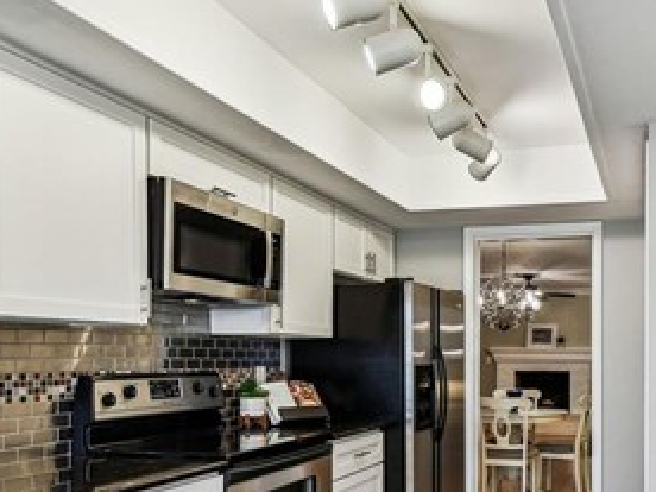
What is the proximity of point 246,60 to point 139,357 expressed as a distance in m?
1.21

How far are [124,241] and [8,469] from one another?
2.57 feet

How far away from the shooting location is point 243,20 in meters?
2.69

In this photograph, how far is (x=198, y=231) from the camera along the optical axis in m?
2.82

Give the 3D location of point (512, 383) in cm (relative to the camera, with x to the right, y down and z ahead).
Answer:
(250, 187, 929)

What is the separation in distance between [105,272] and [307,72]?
1.17m

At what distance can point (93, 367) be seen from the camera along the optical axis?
111 inches

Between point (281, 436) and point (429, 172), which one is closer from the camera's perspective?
point (281, 436)

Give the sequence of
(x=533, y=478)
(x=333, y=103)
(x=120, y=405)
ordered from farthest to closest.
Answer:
(x=533, y=478), (x=333, y=103), (x=120, y=405)

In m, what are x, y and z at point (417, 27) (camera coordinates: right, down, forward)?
(0.33, -0.74, 2.57)

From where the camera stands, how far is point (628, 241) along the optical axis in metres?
4.15

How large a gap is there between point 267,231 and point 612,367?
2283mm

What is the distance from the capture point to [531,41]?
102 inches

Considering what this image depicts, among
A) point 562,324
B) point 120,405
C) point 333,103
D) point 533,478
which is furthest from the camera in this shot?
point 562,324

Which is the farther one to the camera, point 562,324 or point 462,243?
point 562,324

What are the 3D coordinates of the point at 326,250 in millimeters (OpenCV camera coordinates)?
(16, 35, 3781)

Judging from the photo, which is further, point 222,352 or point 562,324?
point 562,324

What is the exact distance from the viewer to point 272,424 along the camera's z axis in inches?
132

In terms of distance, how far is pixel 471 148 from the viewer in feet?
9.61

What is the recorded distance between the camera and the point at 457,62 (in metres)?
2.86

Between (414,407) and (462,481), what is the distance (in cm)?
82

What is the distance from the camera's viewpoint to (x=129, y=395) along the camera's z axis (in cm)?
279

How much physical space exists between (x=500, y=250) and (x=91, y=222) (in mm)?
4795
